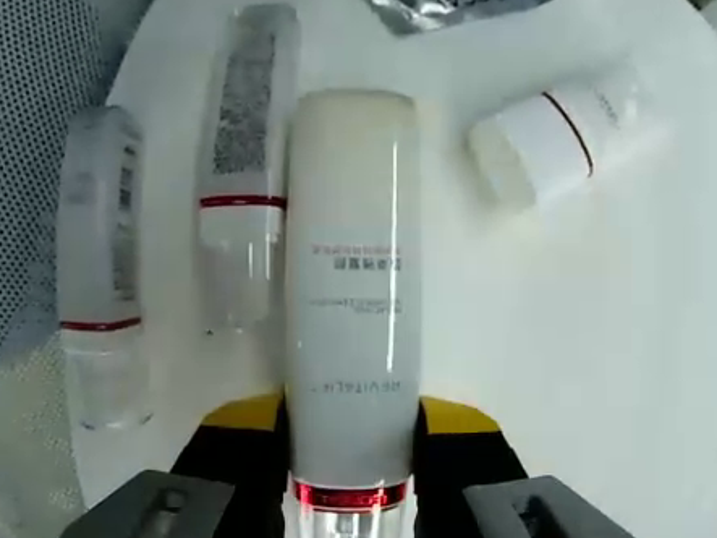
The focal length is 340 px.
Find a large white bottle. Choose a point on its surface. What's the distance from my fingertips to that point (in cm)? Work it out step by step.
Where the fingertips would meet: at (369, 380), depth: about 12.8 cm
Large white bottle: at (352, 226), depth: about 8.8 cm
Ahead = object depth - fingertip depth = 8.8 - 12.8 = -4.0 cm
Right of the fingertips: about -0.8 cm
Down from the fingertips: about -5.9 cm
Distance = sqrt(ahead^2 + right^2 + down^2) = sqrt((-4.0)^2 + (-0.8)^2 + (-5.9)^2) = 7.2 cm
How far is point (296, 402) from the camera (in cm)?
8.5
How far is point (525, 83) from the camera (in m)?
0.139
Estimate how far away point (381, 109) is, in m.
0.092
